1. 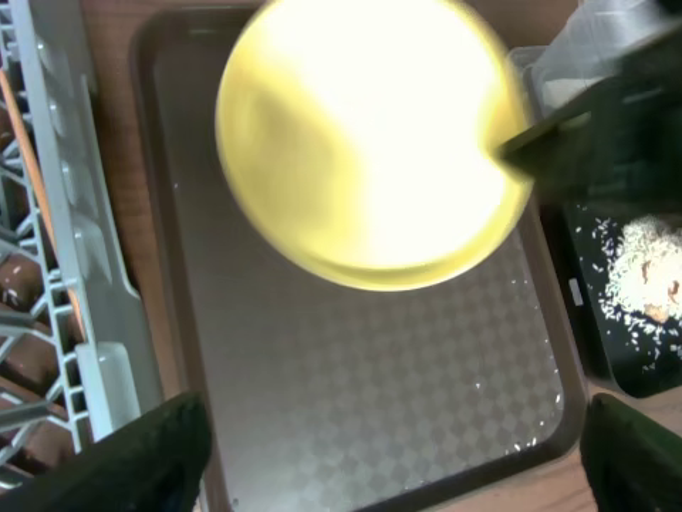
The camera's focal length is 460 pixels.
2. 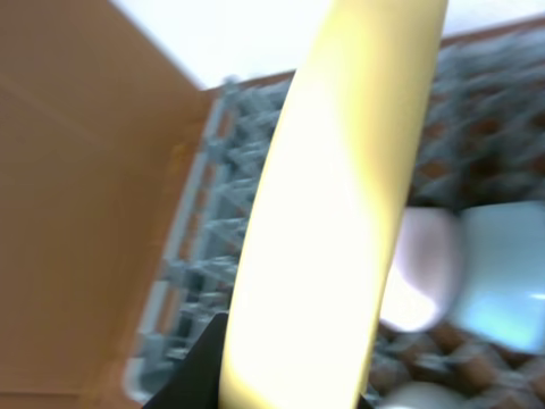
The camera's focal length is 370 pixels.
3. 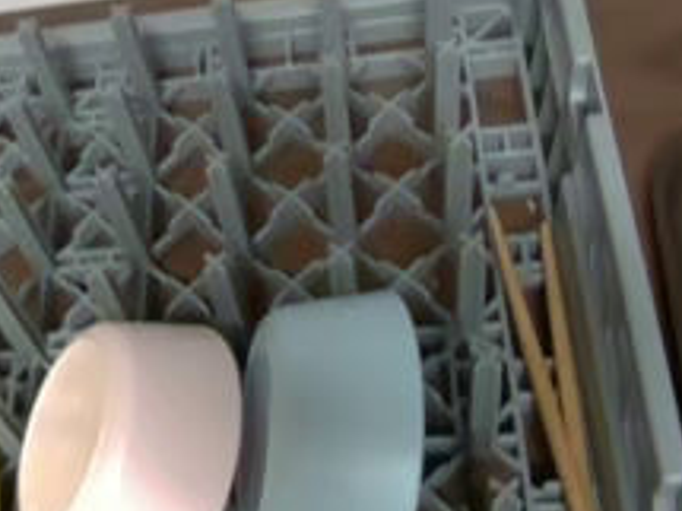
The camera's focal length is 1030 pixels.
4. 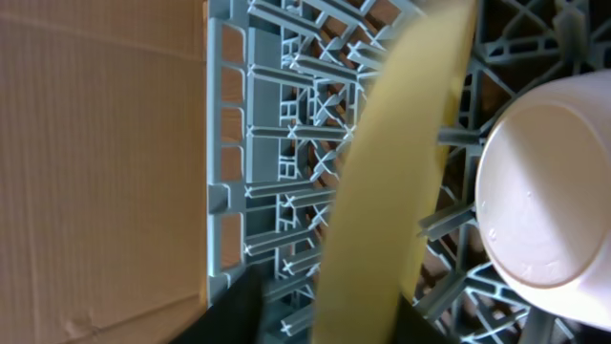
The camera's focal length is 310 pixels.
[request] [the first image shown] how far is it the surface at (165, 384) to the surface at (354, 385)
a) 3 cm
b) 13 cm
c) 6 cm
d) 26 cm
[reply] b)
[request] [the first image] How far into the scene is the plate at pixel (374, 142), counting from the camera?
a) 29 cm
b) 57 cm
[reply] a)
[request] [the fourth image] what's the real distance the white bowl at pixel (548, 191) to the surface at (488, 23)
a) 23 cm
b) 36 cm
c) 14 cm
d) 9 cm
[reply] c)
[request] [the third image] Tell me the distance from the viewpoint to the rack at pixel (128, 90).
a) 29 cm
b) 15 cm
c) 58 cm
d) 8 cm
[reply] c)
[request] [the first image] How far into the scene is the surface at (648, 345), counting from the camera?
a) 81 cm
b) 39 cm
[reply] b)
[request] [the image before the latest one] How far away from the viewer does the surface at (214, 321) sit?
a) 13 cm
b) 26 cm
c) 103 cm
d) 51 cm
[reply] d)
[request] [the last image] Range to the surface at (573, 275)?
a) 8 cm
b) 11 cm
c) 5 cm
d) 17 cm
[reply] b)
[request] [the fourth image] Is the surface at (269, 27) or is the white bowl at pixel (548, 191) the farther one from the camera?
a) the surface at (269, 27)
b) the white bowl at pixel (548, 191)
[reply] a)
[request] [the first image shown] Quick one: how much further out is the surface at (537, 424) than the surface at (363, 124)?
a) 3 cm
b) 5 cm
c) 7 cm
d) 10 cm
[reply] c)
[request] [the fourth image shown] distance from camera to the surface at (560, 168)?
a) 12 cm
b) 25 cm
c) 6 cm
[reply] a)
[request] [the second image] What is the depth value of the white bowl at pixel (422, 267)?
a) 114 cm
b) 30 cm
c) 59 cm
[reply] b)
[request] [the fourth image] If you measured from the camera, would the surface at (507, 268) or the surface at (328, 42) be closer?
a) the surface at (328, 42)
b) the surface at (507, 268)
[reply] b)
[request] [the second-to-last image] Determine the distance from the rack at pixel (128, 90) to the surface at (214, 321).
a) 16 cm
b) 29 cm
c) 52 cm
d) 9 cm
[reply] a)
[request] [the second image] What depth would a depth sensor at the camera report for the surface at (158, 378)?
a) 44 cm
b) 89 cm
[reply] a)
